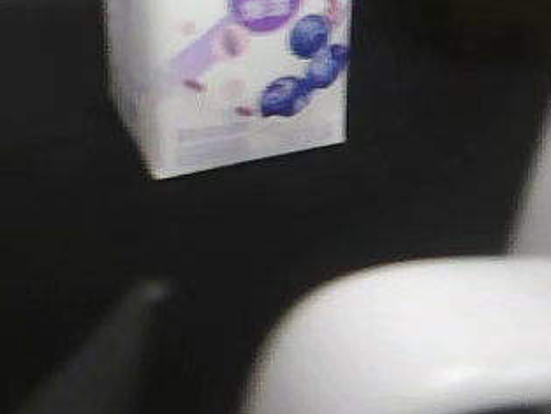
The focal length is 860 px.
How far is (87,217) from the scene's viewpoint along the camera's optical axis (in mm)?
204

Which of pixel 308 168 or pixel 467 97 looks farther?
pixel 467 97

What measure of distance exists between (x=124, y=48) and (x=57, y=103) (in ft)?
0.115

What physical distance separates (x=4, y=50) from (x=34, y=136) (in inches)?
2.19

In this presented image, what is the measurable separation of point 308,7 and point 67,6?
0.417ft

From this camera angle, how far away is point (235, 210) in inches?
8.26

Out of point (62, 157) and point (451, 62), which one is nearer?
point (62, 157)

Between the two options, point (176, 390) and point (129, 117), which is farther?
point (129, 117)

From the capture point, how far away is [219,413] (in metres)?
0.161

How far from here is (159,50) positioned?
200 millimetres

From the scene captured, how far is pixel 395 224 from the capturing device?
0.209 metres

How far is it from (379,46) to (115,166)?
11.0cm

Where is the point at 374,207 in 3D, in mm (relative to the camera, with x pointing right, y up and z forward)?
(24, 0, 214)

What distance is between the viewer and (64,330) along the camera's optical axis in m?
0.175

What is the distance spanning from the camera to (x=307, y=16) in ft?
0.686

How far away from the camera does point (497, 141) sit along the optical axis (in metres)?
0.242

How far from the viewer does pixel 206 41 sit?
20.2cm

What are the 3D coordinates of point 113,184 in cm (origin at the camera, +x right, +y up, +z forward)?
(-4.0, 0.6, 21.6)

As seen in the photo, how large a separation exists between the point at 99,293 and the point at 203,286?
0.022 metres

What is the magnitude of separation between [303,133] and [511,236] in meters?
0.058

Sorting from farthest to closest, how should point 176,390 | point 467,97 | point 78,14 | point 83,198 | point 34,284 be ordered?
point 78,14 > point 467,97 > point 83,198 > point 34,284 > point 176,390

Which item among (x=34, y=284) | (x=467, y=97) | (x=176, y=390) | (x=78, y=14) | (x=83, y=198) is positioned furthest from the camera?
(x=78, y=14)

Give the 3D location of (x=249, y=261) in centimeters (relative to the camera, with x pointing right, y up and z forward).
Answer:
(-0.6, -1.2, 19.5)
